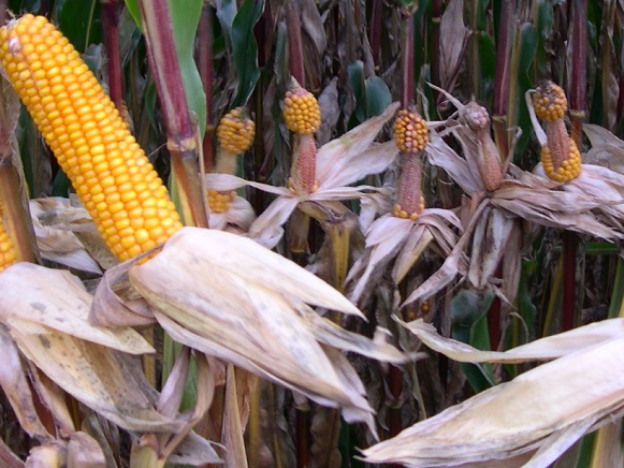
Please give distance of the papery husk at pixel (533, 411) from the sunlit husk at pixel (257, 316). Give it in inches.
8.2 in

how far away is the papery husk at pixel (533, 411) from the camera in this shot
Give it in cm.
72.8 cm

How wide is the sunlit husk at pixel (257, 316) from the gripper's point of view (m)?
0.079 m

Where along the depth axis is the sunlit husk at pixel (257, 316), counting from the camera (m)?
0.696 m

